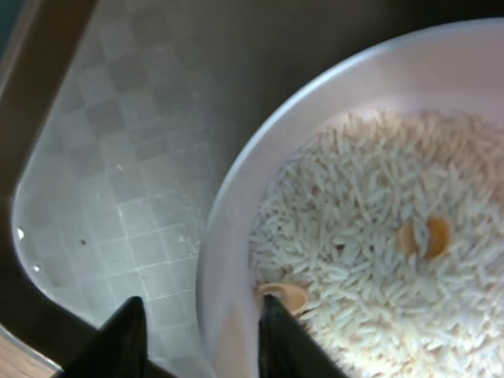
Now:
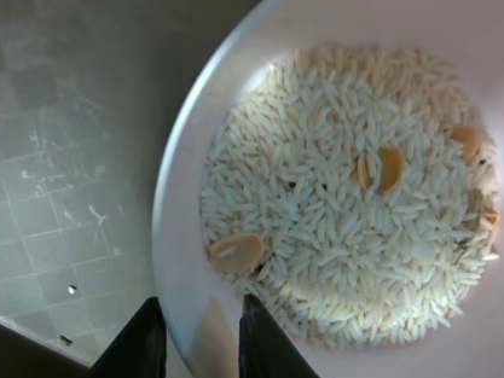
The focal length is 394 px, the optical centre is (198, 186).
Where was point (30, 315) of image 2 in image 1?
[183, 359]
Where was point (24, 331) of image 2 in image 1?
[177, 373]
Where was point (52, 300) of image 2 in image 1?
[202, 347]
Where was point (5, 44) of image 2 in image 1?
[169, 133]
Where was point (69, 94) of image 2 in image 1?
[220, 171]
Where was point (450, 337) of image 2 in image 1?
out of view
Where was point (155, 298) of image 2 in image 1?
on the gripper
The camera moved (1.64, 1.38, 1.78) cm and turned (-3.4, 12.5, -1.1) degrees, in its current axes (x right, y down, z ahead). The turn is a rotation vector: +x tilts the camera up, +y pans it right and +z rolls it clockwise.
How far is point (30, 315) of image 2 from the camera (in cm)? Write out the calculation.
Same point in image 1: (183, 359)
Lens distortion: small
Corrected for the turn = (183, 359) rotated by (3.4, -12.5, 1.1) degrees = (93, 336)
Disparity in x = 93 − 30 = 63 px
Pixels from centre = 93 − 198 = -105 px
Depth = (focal length × move right − pixels from centre × move ahead) ÷ disparity = (394 × 1.64 − (-105) × 1.78) ÷ 63 = (646.16 − (-186.9)) ÷ 63 = 833.06 ÷ 63 = 13.2 cm
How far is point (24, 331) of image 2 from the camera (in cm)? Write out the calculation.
Same point in image 1: (177, 373)
Lens distortion: small
Corrected for the turn = (177, 373) rotated by (3.4, -12.5, 1.1) degrees = (87, 350)
Disparity in x = 87 − 24 = 63 px
Pixels from centre = 87 − 198 = -111 px
Depth = (focal length × move right − pixels from centre × move ahead) ÷ disparity = (394 × 1.64 − (-111) × 1.78) ÷ 63 = (646.16 − (-197.58)) ÷ 63 = 843.74 ÷ 63 = 13.4 cm
